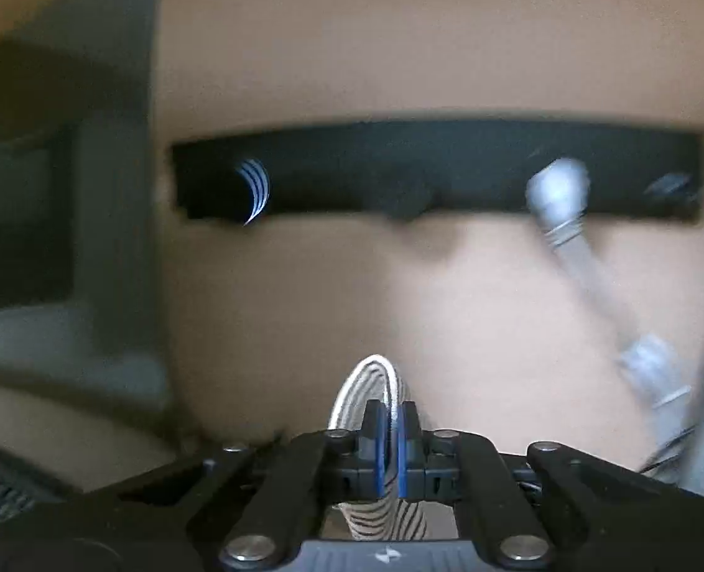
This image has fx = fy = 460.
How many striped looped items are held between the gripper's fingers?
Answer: There is one striped looped item between the fingers.
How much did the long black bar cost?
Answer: Can't tell from the photo.
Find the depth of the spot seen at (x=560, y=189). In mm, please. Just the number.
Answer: 314
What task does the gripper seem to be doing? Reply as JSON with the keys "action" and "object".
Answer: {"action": "holding", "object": "striped looped item"}
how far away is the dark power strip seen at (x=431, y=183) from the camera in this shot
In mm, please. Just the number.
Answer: 386
